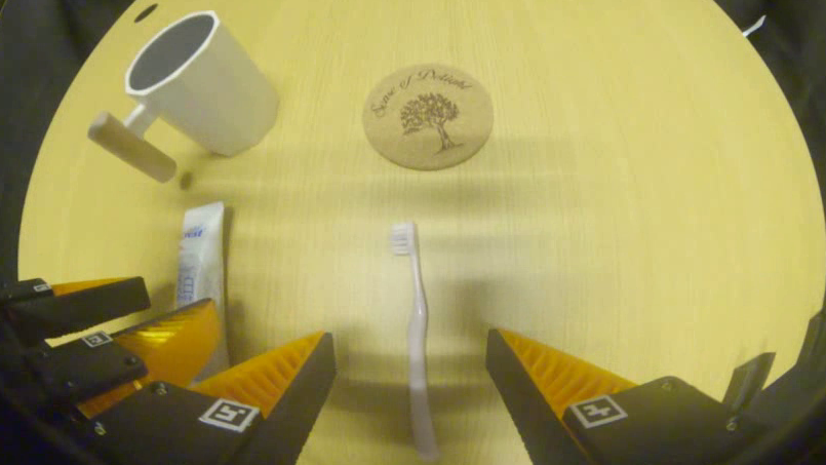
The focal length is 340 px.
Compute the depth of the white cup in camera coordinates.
approximately 16.2 centimetres

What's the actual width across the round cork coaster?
approximately 9.5 centimetres

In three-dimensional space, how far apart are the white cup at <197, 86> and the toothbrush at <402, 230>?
approximately 16.4 centimetres

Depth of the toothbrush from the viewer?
approximately 20.8 centimetres

